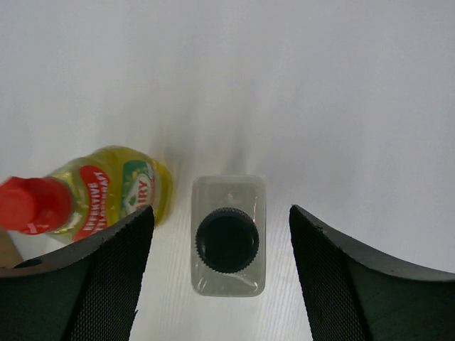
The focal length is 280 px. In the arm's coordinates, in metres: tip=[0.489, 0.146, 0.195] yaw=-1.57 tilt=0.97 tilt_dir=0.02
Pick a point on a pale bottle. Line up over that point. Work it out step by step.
Pale bottle: pixel (228, 245)
Going straight down, the gripper lands at: (220, 210)
Error right in the image ~ 0.005 m
Error up in the image ~ -0.017 m
Image right, in the arm's axes = (cos(yaw), sin(yaw)) = (cos(-1.57), sin(-1.57)) = (0.001, -1.000)
Image up, in the arm's axes = (-sin(yaw), cos(yaw)) = (1.000, 0.001)
Move = error right * image right + error up * image up = 0.005 * (0.001, -1.000) + (-0.017) * (1.000, 0.001) = (-0.017, -0.005) m
New position = tip + move = (0.489, 0.146) + (-0.017, -0.005) = (0.472, 0.141) m
Length of the move = sqrt((-0.017)**2 + (-0.005)**2) = 0.018 m
Lined up before the move (within 0.02 m)? 0.018 < 0.02, so yes
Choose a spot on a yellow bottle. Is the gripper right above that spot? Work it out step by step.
Yellow bottle: pixel (106, 199)
Going straight down, the gripper lands at: (220, 210)
Error right in the image ~ -0.075 m
Error up in the image ~ 0.006 m
Image right, in the arm's axes = (cos(yaw), sin(yaw)) = (cos(-1.57), sin(-1.57)) = (0.001, -1.000)
Image up, in the arm's axes = (-sin(yaw), cos(yaw)) = (1.000, 0.001)
Move = error right * image right + error up * image up = -0.075 * (0.001, -1.000) + 0.006 * (1.000, 0.001) = (0.006, 0.075) m
New position = tip + move = (0.489, 0.146) + (0.006, 0.075) = (0.495, 0.221) m
Length of the move = sqrt(0.006**2 + 0.075**2) = 0.075 m
Lined up (within 0.02 m)? 0.075 >= 0.02, so no
